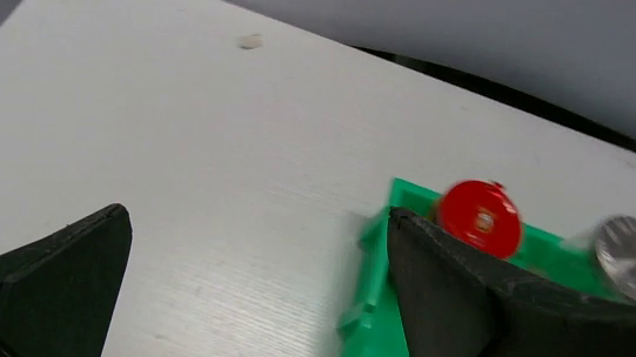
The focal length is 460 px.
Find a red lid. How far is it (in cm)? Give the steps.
Pixel: (479, 219)
Endpoints: (443, 194), (522, 233)
Apparent size = √((522 − 443)² + (233 − 194)²) = 88 px
Real size ≈ 6.8 cm
Depth = focal length × real size / apparent size = 460 × 6.8 / 88 = 35.5 cm
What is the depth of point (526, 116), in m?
0.588
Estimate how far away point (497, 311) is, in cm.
7.6
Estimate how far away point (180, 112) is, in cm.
51.0
